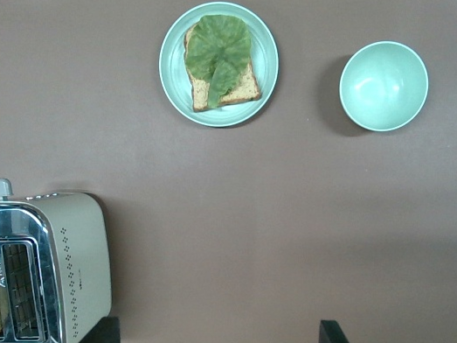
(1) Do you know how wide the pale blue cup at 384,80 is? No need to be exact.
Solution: About 13 cm, judging by the image.
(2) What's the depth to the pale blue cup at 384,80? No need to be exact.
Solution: I'd estimate 56 cm.
